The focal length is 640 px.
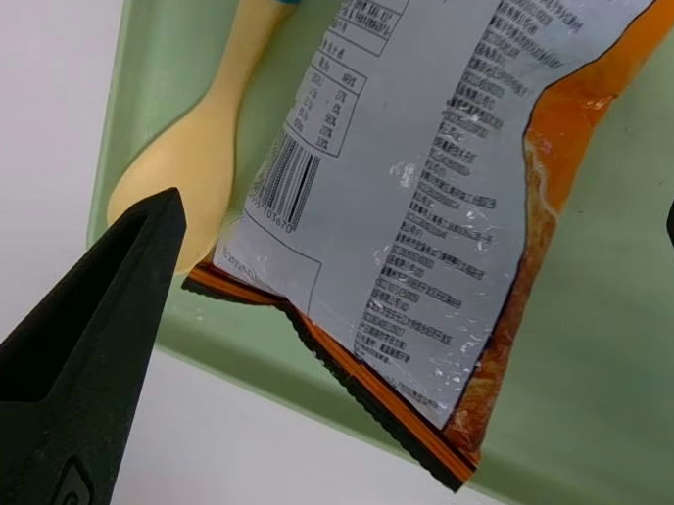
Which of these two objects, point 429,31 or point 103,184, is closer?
point 429,31

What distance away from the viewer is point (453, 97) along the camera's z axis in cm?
13.0

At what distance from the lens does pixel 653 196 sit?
0.577 ft

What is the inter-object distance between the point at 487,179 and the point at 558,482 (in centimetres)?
12.5

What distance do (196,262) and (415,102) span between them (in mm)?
118

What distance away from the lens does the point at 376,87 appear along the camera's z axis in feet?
0.450

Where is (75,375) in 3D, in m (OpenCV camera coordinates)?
(-0.031, 0.015, 0.079)

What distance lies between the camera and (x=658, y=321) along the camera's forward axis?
0.184 metres

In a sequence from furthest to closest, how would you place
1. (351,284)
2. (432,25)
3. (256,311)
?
1. (256,311)
2. (351,284)
3. (432,25)

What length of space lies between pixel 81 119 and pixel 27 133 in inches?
1.03

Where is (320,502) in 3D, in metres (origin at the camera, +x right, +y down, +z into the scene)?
(-0.006, 0.095, 0.245)

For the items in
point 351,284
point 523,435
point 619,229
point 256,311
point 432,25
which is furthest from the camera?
point 256,311

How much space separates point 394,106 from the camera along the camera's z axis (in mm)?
136

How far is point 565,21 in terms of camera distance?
0.405 ft

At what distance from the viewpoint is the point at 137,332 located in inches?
3.86

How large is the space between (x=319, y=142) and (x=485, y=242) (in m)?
0.044

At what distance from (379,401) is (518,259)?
55mm

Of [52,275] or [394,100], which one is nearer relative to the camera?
[394,100]

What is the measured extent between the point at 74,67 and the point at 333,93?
0.433 feet

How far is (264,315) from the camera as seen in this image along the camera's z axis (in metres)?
0.229

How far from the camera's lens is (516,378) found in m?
0.203

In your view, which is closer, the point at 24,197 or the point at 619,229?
the point at 619,229

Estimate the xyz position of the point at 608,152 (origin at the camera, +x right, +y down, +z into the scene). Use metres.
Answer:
(0.078, -0.029, 0.177)
